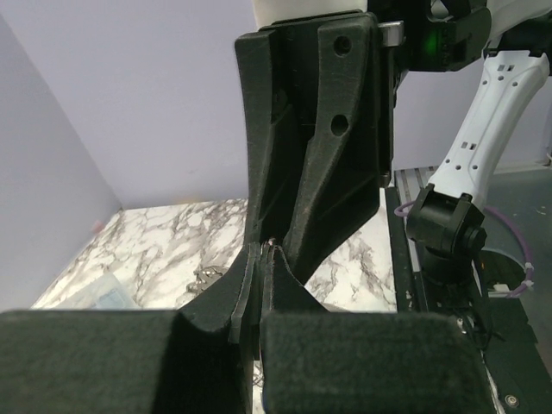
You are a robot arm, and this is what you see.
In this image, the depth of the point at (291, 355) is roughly 0.03 m.
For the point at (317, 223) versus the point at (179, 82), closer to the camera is the point at (317, 223).
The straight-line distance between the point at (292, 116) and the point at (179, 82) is 0.63 m.
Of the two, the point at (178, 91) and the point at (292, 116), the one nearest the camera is the point at (292, 116).
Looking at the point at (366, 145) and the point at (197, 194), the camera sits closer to the point at (366, 145).
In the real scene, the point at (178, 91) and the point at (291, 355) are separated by 0.78 m, point to point.
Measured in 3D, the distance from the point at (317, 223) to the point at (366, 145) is 0.05 m.
